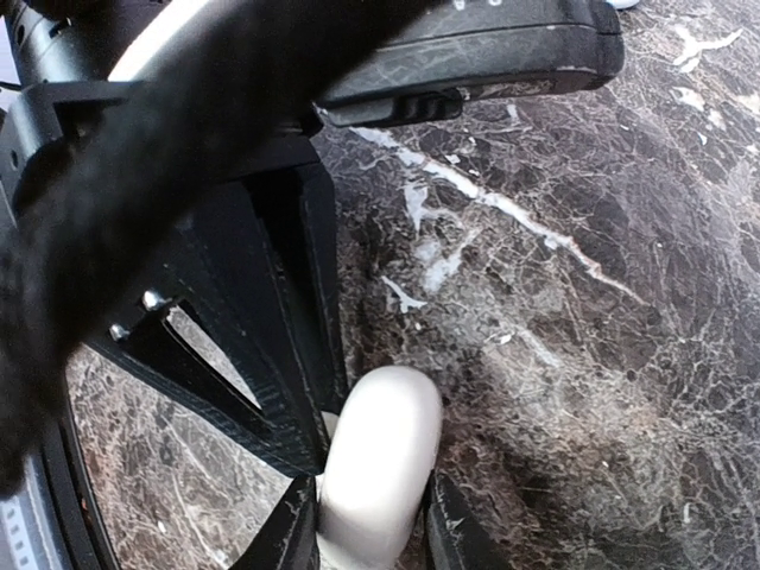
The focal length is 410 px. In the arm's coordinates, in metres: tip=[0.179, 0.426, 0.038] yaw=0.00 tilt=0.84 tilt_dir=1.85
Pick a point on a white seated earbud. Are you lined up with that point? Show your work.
White seated earbud: at (381, 460)
Going straight down, the gripper lands at: (370, 492)
Gap right in the image ~ 0.006 m
Gap up in the image ~ 0.010 m
Image right, in the arm's axes = (cos(yaw), sin(yaw)) = (cos(0.00), sin(0.00)) = (1.000, 0.000)
Image up, in the arm's axes = (-sin(yaw), cos(yaw)) = (0.000, 1.000)
Move = gap right * image right + gap up * image up = 0.006 * (1.000, 0.000) + 0.010 * (0.000, 1.000) = (0.006, 0.010) m
New position = tip + move = (0.179, 0.426) + (0.006, 0.010) = (0.185, 0.436) m
Length of the move = sqrt(0.006**2 + 0.010**2) = 0.012 m
Lined up (within 0.02 m)? 0.012 < 0.02, so yes
